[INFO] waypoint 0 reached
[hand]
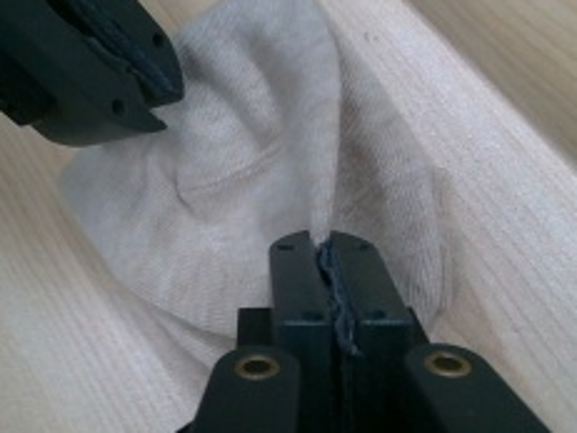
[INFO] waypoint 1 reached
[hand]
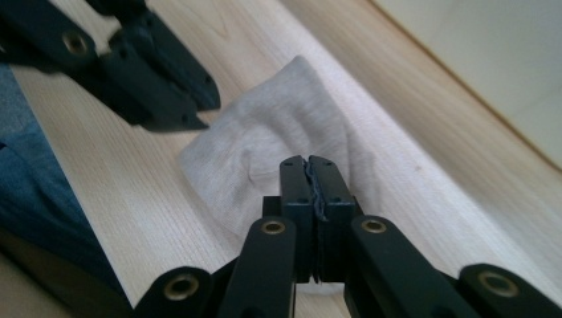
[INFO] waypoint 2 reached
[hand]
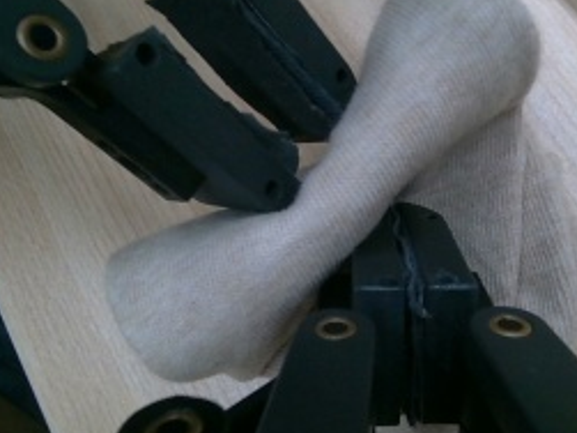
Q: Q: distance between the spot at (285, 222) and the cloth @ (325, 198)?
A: It comes to 0.7 centimeters.
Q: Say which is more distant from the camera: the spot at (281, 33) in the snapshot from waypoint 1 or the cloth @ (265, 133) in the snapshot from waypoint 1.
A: The spot at (281, 33) in the snapshot from waypoint 1.
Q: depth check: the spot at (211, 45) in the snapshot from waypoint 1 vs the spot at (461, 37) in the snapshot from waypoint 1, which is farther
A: Looks like the spot at (211, 45) in the snapshot from waypoint 1.
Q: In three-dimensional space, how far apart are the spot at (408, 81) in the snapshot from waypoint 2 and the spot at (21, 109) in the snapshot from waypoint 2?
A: Best guess: 12.7 centimeters.
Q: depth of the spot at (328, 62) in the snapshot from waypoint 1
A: Approximately 17.5 centimeters.
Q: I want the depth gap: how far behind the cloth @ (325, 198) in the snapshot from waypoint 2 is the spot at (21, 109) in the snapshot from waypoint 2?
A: Roughly 7.9 centimeters.
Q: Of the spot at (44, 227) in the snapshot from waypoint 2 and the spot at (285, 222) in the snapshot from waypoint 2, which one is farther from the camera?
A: The spot at (44, 227) in the snapshot from waypoint 2 is deeper.
